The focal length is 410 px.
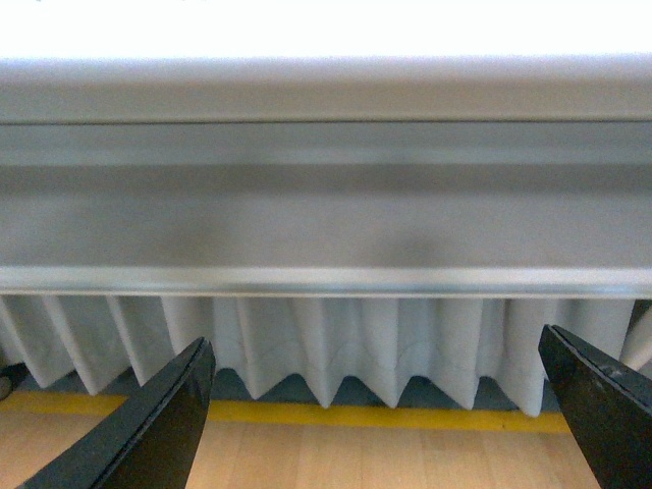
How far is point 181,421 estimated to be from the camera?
0.271 feet

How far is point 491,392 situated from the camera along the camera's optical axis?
77.5 cm

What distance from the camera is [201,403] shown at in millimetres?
91

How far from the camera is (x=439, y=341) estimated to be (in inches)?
29.89

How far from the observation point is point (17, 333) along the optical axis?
77.1cm

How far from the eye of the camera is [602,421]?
79 mm

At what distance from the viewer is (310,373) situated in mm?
777

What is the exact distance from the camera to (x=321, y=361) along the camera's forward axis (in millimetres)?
763

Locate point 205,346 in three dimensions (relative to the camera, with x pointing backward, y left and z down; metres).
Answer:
(-0.095, 0.028, 0.023)

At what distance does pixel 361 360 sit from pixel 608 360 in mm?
734

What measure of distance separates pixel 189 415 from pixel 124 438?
0.020 metres

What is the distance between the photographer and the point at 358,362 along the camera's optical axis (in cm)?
79.1

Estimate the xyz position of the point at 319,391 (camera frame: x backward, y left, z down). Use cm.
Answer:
(-77.0, 1.3, 27.1)

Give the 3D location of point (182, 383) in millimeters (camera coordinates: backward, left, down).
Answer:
(-82, 29, 27)
